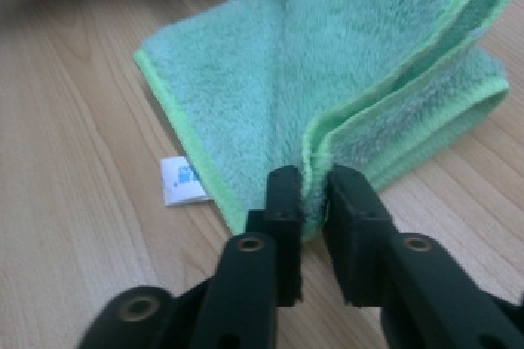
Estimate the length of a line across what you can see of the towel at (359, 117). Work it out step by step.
Actual size: about 12.5 cm
Endpoints: (168, 117), (483, 117)
Size in the image = 483 - 168 = 315 px
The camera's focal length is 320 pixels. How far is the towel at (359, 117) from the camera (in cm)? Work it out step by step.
Depth = focal length * actual size / size in the image = 320 * 12.5 / 315 = 12.7 cm
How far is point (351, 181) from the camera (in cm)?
8.8
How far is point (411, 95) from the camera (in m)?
0.097
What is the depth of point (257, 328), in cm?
5.0
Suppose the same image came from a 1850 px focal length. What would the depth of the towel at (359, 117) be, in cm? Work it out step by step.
Depth = focal length * actual size / size in the image = 1850 * 12.5 / 315 = 73.4 cm
